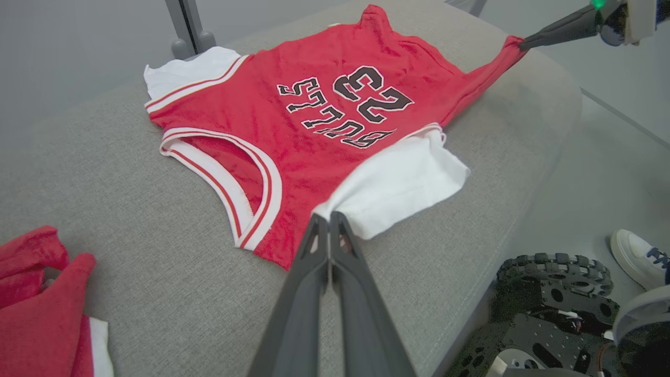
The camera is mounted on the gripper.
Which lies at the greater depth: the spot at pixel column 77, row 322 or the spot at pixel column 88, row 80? The spot at pixel column 88, row 80.
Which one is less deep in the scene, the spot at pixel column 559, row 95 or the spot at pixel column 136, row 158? The spot at pixel column 136, row 158.
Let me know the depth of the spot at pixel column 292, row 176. 25.5 cm.
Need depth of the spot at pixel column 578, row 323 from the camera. 42.7 cm.
